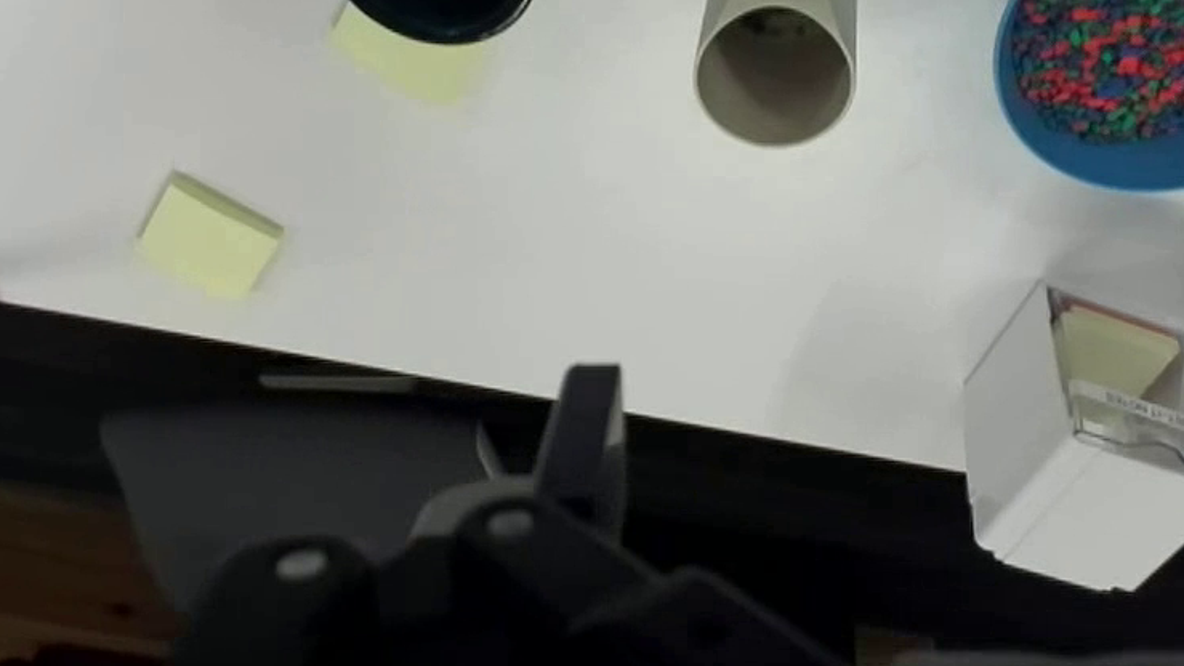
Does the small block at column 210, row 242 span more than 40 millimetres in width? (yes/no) yes
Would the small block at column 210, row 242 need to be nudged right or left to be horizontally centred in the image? right
